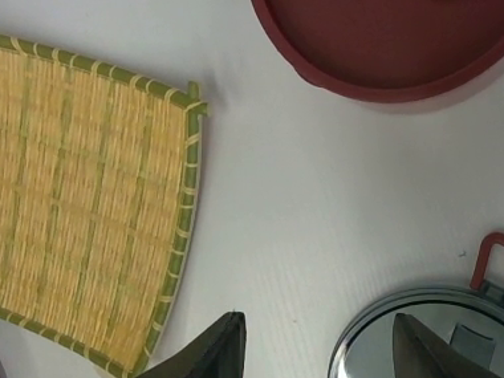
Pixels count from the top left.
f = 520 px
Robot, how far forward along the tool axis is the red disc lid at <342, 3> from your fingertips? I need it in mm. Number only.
169

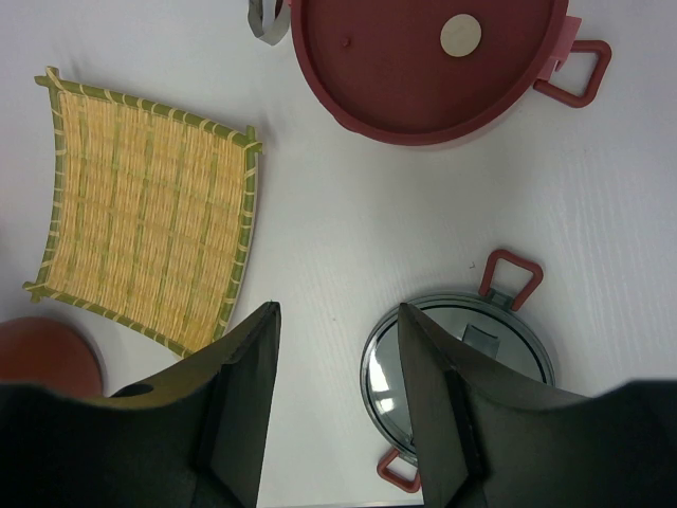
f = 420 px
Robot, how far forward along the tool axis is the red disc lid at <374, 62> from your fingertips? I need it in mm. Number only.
155

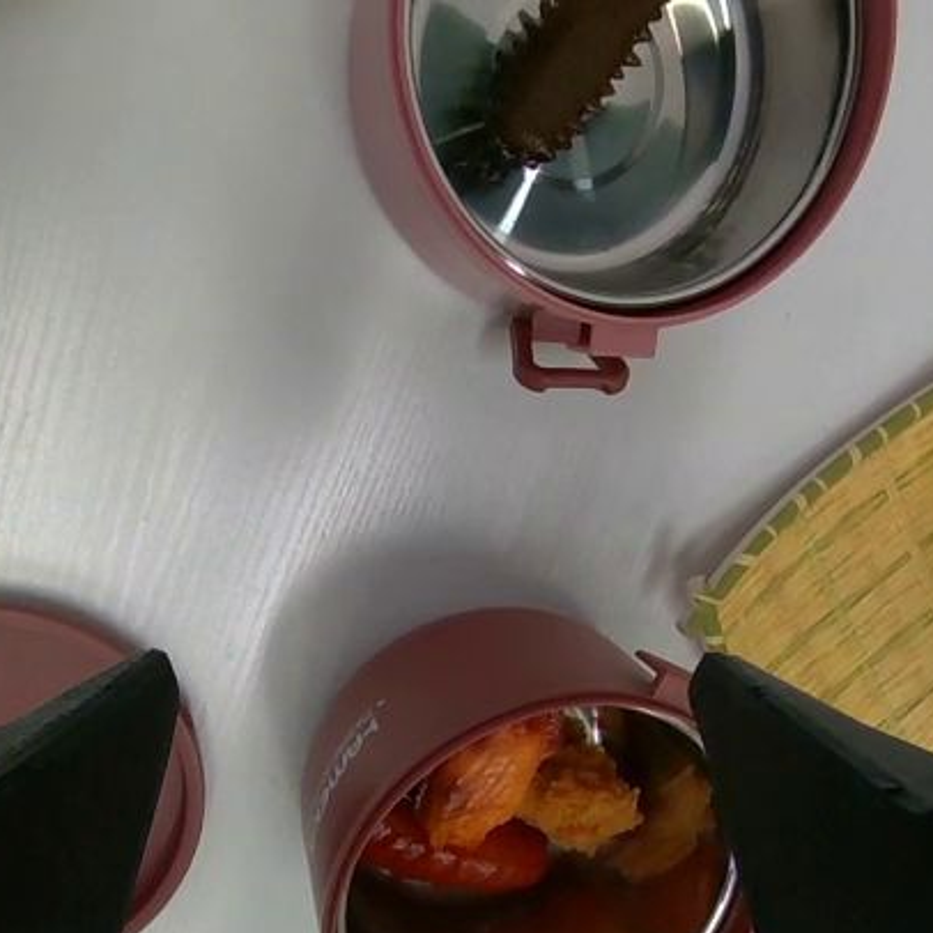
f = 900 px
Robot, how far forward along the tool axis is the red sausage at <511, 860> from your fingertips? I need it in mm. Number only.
52

